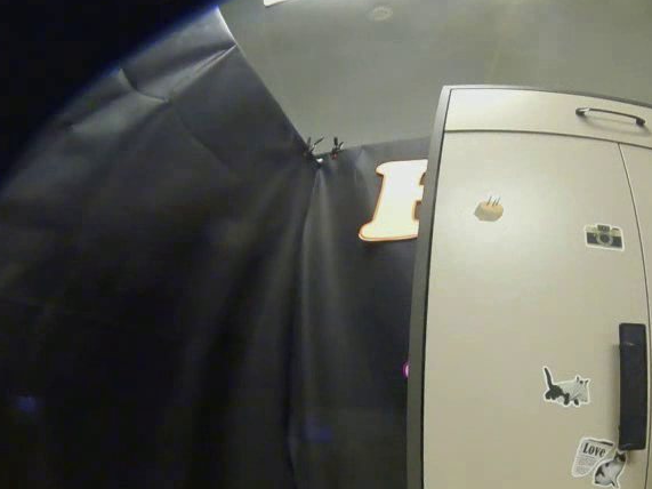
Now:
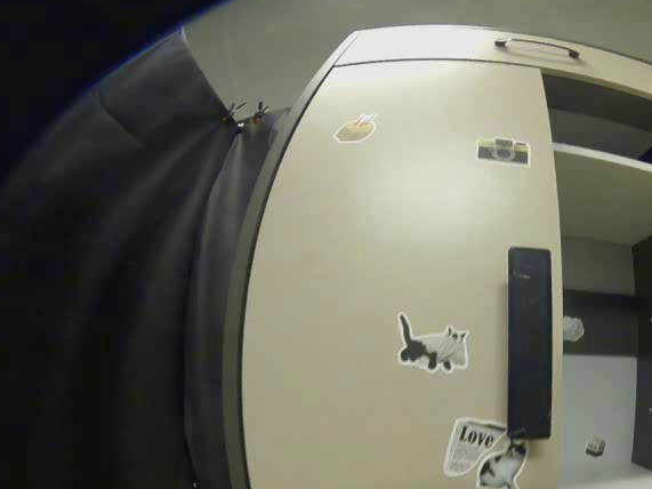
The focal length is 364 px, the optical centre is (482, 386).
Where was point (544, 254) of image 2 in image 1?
[641, 326]
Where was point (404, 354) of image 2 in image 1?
[547, 395]
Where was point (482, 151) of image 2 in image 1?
[589, 236]
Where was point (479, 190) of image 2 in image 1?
[589, 271]
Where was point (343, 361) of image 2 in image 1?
[504, 399]
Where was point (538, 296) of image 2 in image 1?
[638, 356]
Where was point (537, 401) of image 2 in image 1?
[637, 425]
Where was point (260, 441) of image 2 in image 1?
[436, 457]
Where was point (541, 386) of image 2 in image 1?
[640, 415]
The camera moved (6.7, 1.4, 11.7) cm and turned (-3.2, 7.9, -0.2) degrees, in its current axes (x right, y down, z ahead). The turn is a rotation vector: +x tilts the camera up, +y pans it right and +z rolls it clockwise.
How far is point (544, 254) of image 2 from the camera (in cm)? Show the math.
Same point in image 1: (641, 326)
Lens distortion: too large to triangulate
Depth ≈ 21.6 cm
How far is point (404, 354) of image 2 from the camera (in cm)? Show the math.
Same point in image 1: (547, 395)
Lens distortion: small
With the camera's turn undone = (547, 395) rotated by (3.2, -7.9, 0.2) degrees = (496, 375)
Disparity in x = 496 - 404 = 92 px
Pixels from centre = 496 - 482 = 14 px
Depth = (focal length · move right - pixels from centre · move ahead) / disparity = (364 · 6.7 - 14 · 11.7) / 92 = (2438.8 - 163.8) / 92 = 2275 / 92 = 24.7 cm
